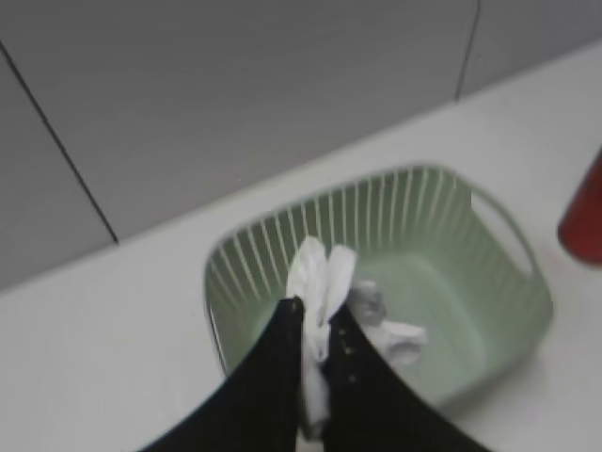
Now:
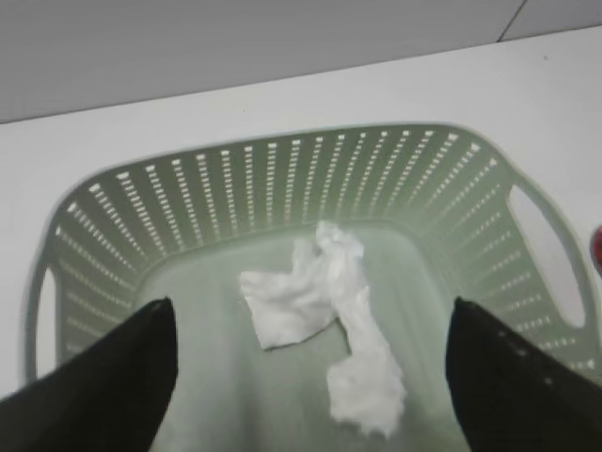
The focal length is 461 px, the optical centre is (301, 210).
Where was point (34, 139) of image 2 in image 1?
[190, 319]
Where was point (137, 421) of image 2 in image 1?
on the gripper
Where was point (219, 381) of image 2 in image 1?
out of view
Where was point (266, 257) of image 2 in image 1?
hidden
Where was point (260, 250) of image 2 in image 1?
hidden
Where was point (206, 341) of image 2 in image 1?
out of view
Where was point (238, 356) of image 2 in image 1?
out of view
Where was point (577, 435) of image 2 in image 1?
on the gripper
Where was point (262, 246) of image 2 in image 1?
hidden
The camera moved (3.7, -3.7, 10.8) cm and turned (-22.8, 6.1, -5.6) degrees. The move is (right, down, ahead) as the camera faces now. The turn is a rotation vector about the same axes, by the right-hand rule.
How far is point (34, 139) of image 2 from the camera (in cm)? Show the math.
In image 1: (190, 319)
Lens distortion: small
With the camera's turn undone = (190, 319) rotated by (22.8, -6.1, 5.6) degrees = (136, 119)
Shift in x = 136 - 34 = 102 px
Pixels from centre = 136 - 301 = -165 px
Depth = (focal length × move right - pixels from centre × move ahead) / shift = (461 × 3.7 - (-165) × 10.8) / 102 = (1705.7 - (-1782)) / 102 = 3487.7 / 102 = 34.2 cm
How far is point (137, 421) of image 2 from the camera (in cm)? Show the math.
In image 1: it moves with the camera, so can't triangulate
Depth by eye ≈ 9.7 cm
